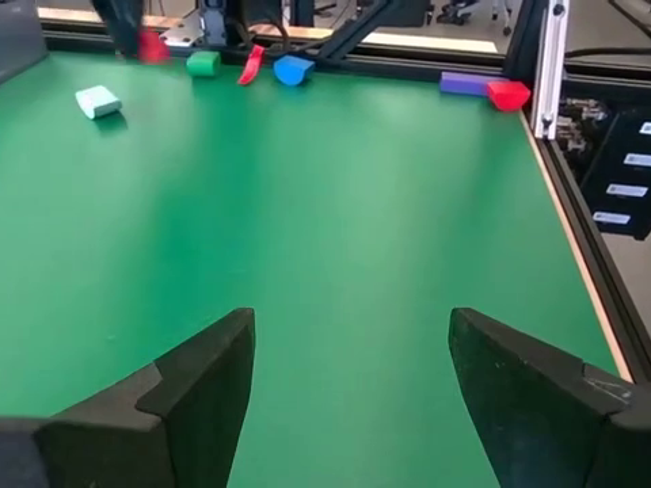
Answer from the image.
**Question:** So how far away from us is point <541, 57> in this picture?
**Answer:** 451 millimeters

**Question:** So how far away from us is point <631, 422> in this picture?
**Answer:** 56 millimeters

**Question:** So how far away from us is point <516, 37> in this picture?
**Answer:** 482 millimeters

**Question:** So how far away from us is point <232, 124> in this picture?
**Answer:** 428 millimeters

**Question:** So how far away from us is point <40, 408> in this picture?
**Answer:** 207 millimeters

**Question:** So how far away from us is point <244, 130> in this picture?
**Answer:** 419 millimeters

